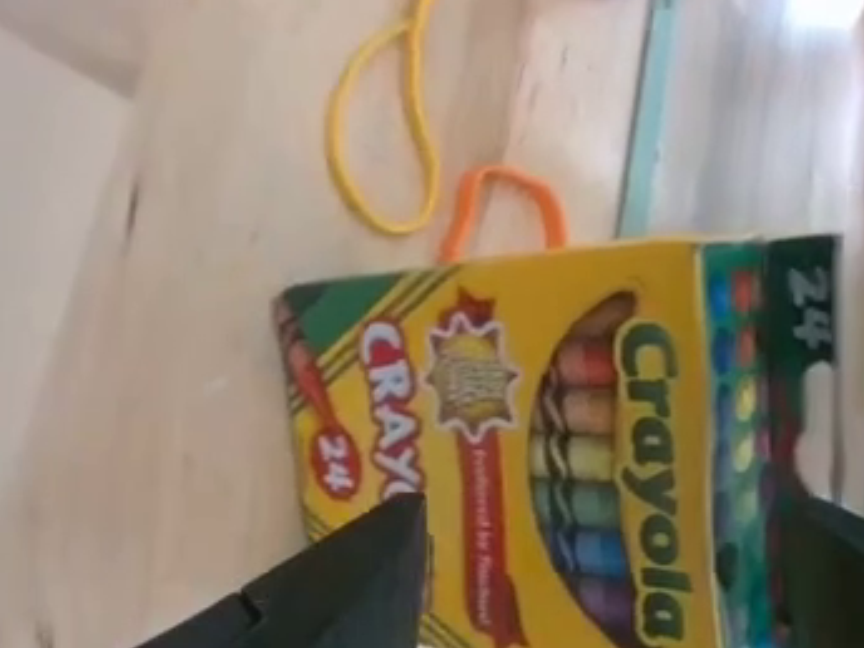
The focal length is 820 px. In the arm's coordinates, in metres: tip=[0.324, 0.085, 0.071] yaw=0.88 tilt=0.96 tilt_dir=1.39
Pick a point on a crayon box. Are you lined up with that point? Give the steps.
Crayon box: at (563, 473)
Going straight down, the gripper lands at: (252, 489)
Gap right in the image ≈ 0.008 m
Gap up in the image ≈ 0.005 m
Image right, in the arm's axes = (cos(yaw), sin(yaw)) = (cos(0.88), sin(0.88)) = (0.637, 0.771)
Image up, in the arm's axes = (-sin(yaw), cos(yaw)) = (-0.771, 0.637)
Move = gap right · image right + gap up · image up = 0.008 · (0.637, 0.771) + 0.005 · (-0.771, 0.637) = (0.001, 0.009) m
Target = tip + move = (0.324, 0.085) + (0.001, 0.009) = (0.325, 0.094) m
Distance to move = √(0.001² + 0.009²) = 0.009 m
Lined up (within 0.02 m)? 0.009 < 0.02, so yes
